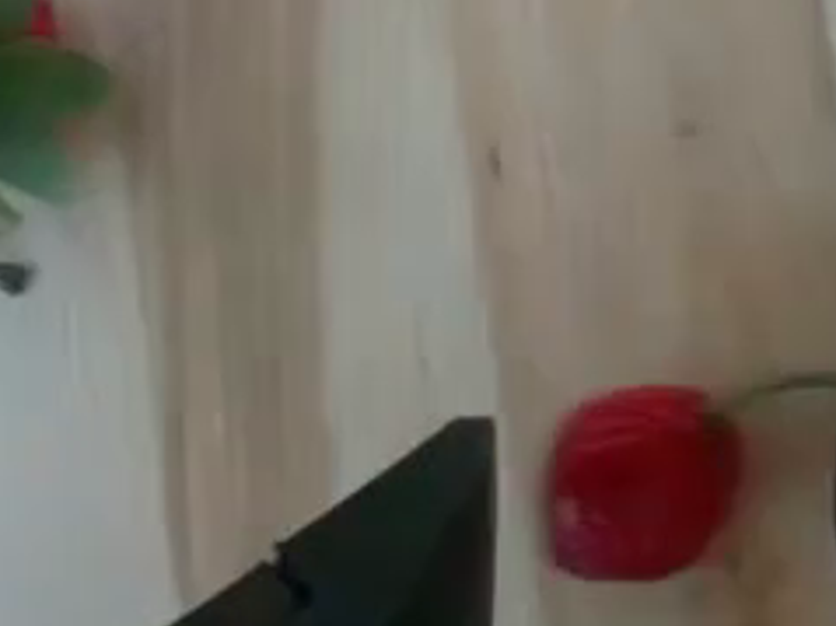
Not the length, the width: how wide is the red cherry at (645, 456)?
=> 2.0 cm, roughly.
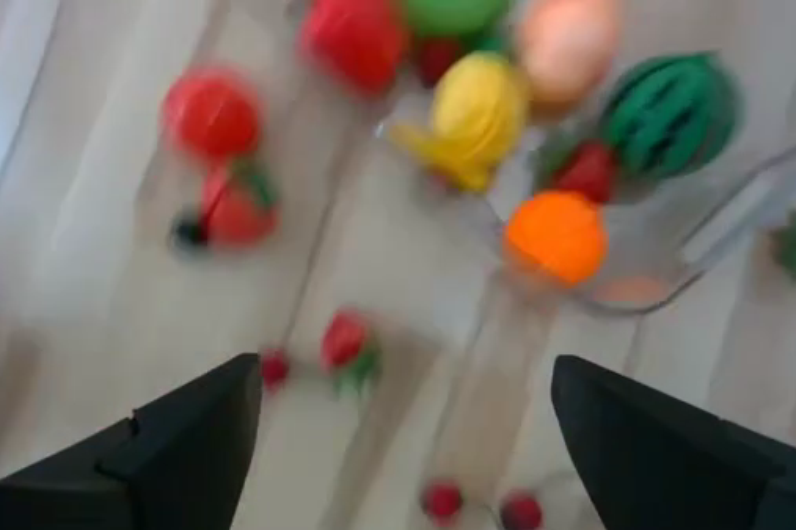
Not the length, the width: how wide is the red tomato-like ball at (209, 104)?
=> 5.1 cm, roughly.
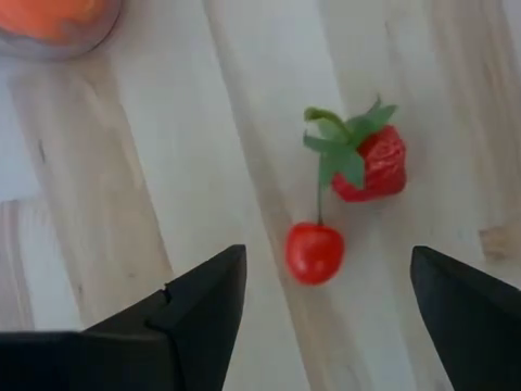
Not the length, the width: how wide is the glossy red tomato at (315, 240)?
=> 2.2 cm, roughly.
